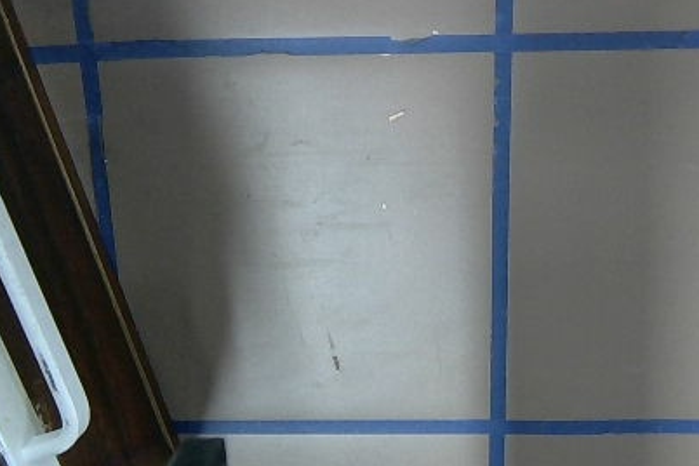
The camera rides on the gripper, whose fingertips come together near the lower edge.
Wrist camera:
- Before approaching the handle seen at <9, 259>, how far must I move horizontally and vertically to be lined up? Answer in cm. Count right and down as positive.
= [-17.7, -0.2]
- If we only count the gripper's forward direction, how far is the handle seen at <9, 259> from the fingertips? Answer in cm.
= 16.6
